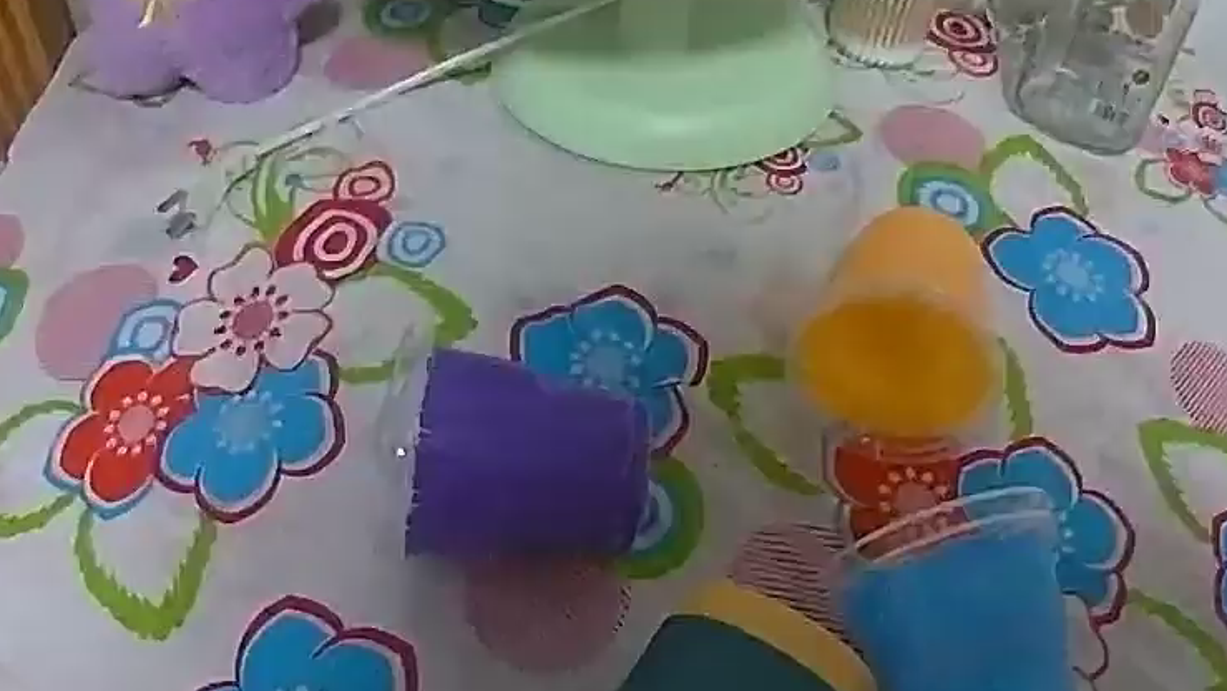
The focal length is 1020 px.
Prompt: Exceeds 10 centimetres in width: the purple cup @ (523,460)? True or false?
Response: false

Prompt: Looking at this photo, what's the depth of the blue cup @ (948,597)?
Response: 29 centimetres

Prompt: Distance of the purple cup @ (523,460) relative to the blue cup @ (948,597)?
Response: 13 centimetres

